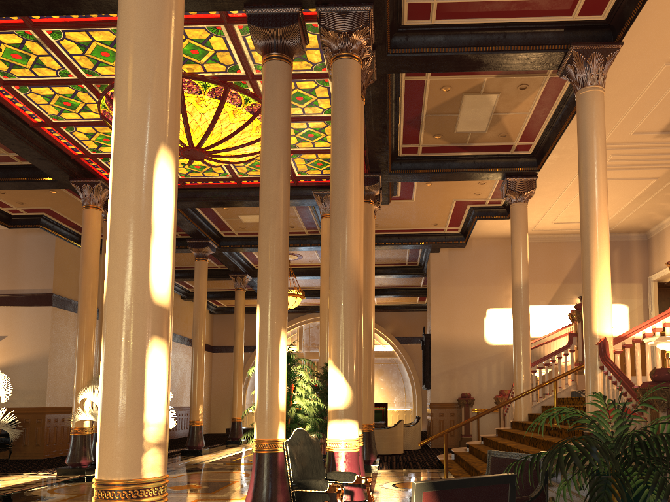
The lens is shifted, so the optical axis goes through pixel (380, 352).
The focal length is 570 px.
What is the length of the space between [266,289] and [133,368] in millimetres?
3594

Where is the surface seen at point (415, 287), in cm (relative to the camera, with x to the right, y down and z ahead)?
(144, -272, 2382)

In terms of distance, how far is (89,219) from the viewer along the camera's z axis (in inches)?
453

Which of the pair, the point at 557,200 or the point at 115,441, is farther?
the point at 557,200

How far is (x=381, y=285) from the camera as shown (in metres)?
23.5

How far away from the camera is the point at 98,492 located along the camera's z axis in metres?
2.87

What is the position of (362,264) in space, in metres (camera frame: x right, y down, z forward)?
(-0.24, -1.14, 7.39)

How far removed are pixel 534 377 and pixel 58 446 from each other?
12546 mm

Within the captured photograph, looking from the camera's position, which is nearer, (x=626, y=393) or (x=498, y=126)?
(x=626, y=393)

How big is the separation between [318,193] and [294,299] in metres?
6.47

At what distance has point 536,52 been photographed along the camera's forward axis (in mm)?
7505

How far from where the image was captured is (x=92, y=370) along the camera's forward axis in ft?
37.3

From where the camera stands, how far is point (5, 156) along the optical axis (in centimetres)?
1110

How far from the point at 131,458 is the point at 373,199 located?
31.1 feet

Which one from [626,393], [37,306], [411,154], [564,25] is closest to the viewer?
[626,393]

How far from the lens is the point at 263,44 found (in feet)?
22.1

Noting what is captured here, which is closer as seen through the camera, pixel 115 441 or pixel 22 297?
pixel 115 441

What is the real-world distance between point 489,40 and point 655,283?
1149 centimetres

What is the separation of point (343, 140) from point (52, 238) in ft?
39.7

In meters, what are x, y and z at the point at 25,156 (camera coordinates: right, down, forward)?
(-6.53, -3.59, 10.41)

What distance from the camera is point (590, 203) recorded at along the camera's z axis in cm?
729

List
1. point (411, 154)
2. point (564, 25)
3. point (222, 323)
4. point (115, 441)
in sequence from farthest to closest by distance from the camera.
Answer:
point (222, 323)
point (411, 154)
point (564, 25)
point (115, 441)

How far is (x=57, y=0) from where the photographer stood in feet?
21.1
